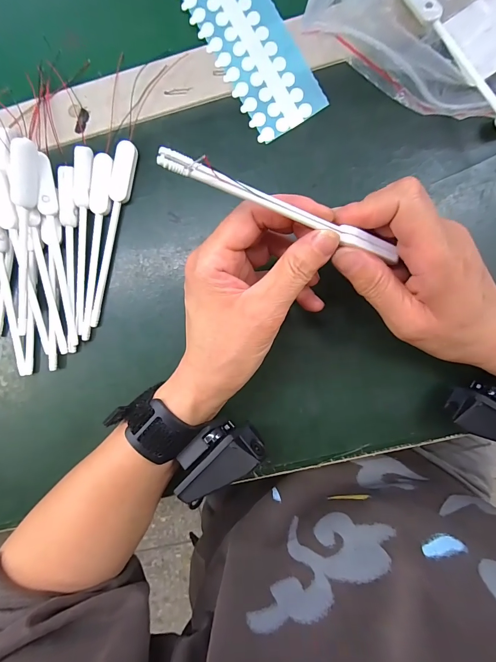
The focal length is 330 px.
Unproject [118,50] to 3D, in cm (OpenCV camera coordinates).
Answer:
(-10.3, -22.3, 26.3)

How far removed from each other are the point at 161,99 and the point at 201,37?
0.185ft

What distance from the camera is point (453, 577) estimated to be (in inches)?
8.37

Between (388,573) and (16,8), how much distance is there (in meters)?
0.493

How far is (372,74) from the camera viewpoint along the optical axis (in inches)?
8.34

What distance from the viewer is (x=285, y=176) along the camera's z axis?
26.0 centimetres

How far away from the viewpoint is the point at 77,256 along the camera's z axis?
268 millimetres

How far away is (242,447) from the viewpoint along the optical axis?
215mm

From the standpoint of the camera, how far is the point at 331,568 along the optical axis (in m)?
0.219

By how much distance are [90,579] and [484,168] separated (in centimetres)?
40.8

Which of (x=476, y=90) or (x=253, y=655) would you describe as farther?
(x=476, y=90)

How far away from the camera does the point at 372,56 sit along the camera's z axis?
0.205 meters

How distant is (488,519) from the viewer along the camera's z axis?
9.65 inches

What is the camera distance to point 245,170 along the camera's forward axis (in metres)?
0.261

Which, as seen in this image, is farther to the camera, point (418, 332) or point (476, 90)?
point (476, 90)

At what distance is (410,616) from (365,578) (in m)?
0.028

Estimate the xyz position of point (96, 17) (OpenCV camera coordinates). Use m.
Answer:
(-0.119, -0.245, 0.259)

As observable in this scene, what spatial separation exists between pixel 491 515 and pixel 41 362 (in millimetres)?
374

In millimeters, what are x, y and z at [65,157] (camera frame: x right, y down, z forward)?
(-143, -136, 259)

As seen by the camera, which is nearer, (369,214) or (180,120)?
(369,214)

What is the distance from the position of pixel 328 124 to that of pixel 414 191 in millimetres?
132
